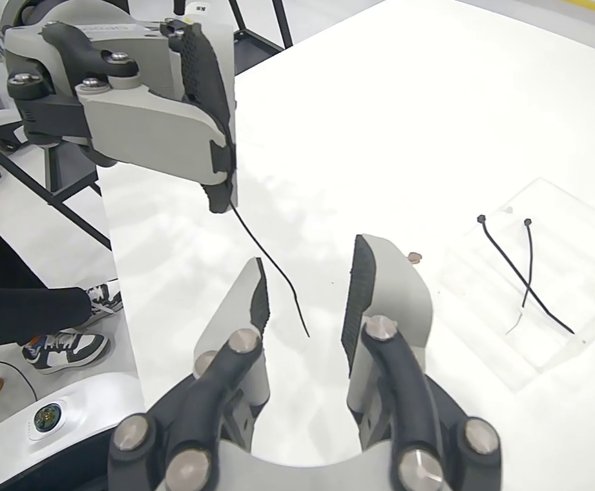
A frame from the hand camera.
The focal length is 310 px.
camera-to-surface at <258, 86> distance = 44.2 cm.
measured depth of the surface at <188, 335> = 26.5 cm.
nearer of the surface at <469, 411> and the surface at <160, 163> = The surface at <160, 163>.
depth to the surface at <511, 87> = 31.7 cm.
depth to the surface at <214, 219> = 32.9 cm.
